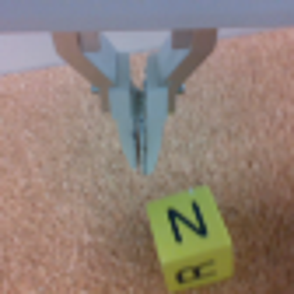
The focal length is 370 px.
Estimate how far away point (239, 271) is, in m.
0.191
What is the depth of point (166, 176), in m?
0.241
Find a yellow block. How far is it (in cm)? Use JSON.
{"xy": [194, 243], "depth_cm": 16.9}
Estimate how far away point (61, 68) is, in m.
0.346
